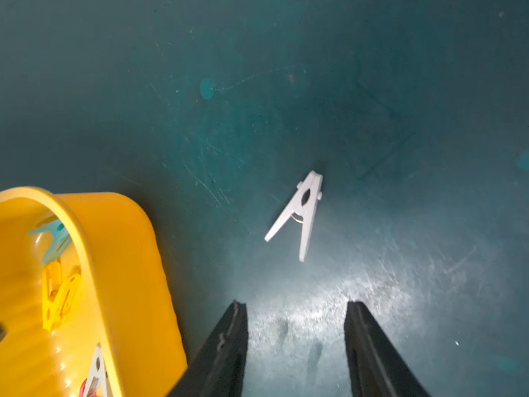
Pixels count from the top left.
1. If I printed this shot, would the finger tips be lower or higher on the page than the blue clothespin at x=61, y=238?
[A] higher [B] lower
[B] lower
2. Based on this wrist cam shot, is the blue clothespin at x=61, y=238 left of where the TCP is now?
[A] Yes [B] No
[A] Yes
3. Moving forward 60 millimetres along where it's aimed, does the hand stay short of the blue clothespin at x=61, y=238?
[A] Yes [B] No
[A] Yes
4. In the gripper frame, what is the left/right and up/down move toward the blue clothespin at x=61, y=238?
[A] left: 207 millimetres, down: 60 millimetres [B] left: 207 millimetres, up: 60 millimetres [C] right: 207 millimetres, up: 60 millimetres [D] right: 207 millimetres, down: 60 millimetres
[A] left: 207 millimetres, down: 60 millimetres
